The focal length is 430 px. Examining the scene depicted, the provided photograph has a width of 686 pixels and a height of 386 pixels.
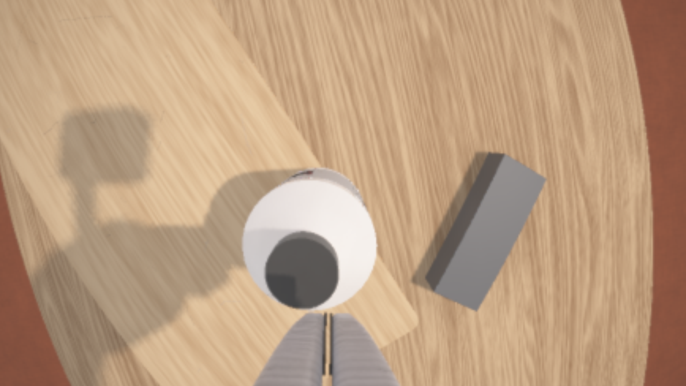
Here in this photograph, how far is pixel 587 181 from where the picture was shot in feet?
1.02

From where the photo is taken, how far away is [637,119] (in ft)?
1.00

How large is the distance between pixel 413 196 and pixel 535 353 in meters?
0.18

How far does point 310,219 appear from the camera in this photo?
7.40 inches

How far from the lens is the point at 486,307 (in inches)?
12.68

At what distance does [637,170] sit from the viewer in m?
0.31

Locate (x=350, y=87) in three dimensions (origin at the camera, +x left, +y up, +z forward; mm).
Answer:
(-5, 75, 301)

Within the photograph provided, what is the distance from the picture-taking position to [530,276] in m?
0.32

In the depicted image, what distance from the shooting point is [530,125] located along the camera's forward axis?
1.001 feet

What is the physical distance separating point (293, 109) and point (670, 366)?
5.203ft

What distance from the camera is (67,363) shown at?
12.83 inches

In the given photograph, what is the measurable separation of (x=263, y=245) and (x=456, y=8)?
8.93 inches

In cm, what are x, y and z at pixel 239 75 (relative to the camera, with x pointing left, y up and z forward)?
(7.4, 8.6, 29.7)
